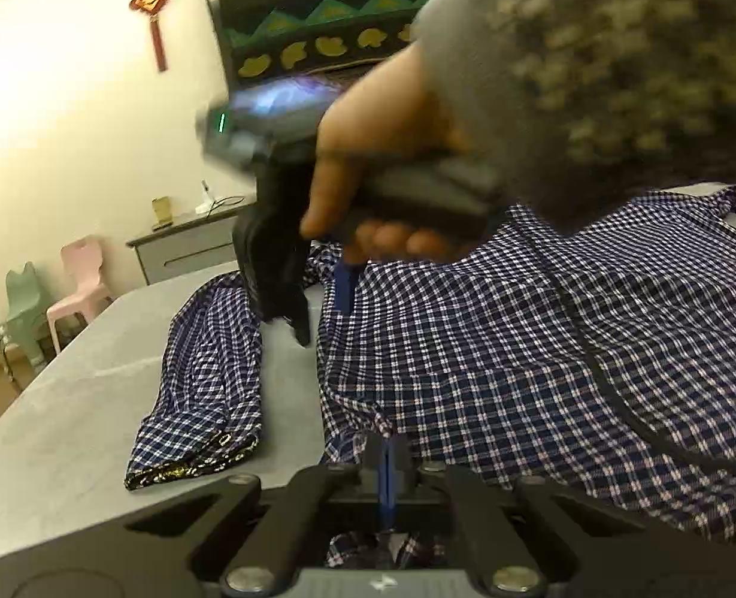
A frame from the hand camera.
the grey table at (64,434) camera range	34.0 centimetres
